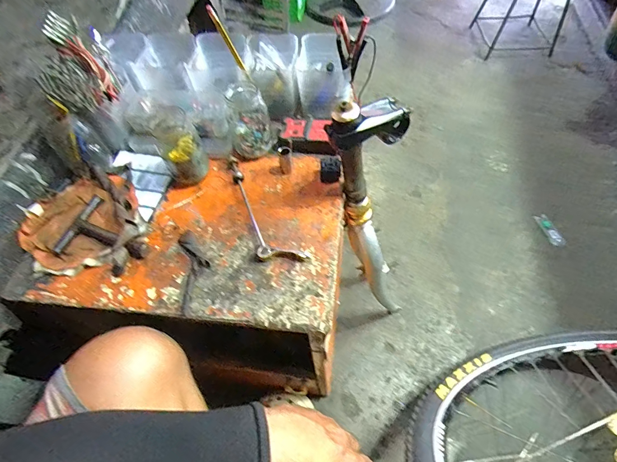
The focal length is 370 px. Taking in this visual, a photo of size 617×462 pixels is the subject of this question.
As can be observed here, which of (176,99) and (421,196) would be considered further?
(421,196)

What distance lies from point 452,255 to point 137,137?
0.808 m

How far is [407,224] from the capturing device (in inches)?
42.03

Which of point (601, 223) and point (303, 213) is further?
point (601, 223)

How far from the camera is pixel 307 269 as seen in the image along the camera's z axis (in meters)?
0.477

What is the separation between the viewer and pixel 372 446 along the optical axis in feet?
2.540

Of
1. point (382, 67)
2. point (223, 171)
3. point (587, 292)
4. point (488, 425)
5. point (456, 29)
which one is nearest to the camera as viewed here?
point (223, 171)

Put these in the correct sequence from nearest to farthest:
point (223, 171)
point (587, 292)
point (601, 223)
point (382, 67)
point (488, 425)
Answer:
1. point (223, 171)
2. point (488, 425)
3. point (587, 292)
4. point (601, 223)
5. point (382, 67)

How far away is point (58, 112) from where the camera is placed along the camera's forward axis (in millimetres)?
523

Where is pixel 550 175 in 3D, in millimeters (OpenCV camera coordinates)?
(751, -171, 1138)

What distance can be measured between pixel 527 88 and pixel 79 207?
4.834ft

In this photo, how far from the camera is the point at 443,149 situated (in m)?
1.201

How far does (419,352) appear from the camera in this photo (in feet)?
2.849

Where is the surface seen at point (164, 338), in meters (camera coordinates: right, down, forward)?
(-0.174, 0.130, 0.443)

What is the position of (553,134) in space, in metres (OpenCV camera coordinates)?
(0.818, -0.323, 1.224)

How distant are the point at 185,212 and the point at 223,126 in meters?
0.160

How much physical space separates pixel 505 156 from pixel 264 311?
41.91 inches

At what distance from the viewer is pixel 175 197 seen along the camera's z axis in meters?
0.547

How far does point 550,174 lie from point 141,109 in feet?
3.811

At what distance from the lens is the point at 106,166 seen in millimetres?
565

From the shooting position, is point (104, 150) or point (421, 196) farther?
point (421, 196)

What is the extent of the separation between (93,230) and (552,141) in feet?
4.393

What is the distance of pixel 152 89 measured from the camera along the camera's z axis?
61.7 centimetres
